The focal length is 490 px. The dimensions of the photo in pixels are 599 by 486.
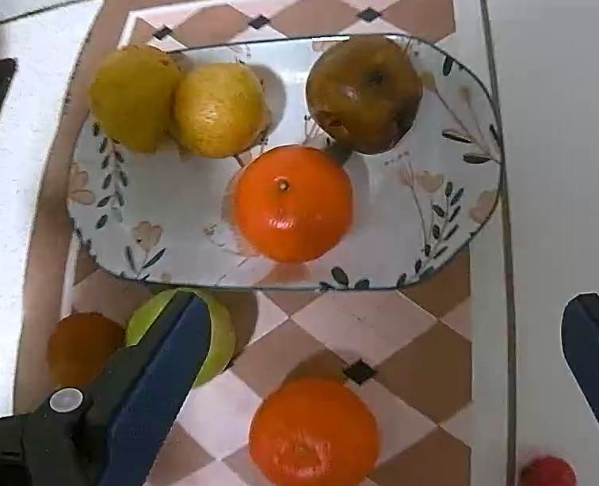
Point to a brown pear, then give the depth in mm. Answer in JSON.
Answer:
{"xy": [364, 95], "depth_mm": 228}

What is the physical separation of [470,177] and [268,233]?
0.113 metres

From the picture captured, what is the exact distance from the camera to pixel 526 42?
0.927 feet

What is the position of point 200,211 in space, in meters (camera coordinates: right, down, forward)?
(-0.061, -0.018, 0.298)

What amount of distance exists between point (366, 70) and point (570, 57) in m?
0.158

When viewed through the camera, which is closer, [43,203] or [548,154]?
[548,154]

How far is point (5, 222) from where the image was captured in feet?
1.138

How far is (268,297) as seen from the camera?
284mm

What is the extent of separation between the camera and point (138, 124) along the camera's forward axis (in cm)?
27.6

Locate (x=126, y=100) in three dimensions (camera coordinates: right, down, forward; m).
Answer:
(-0.103, -0.079, 0.266)

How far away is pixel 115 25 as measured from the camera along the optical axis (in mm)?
370

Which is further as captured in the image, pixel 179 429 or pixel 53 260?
pixel 53 260

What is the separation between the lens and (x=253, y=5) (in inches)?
13.38

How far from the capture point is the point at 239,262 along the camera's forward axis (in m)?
0.275

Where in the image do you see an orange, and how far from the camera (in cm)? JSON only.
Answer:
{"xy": [295, 202], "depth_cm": 23.5}

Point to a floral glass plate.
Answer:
(127, 229)

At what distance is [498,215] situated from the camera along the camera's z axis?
10.35 inches

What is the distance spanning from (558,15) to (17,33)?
0.496 m

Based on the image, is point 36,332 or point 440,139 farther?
point 36,332

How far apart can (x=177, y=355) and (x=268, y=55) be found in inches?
9.51

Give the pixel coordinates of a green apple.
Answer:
[219, 340]
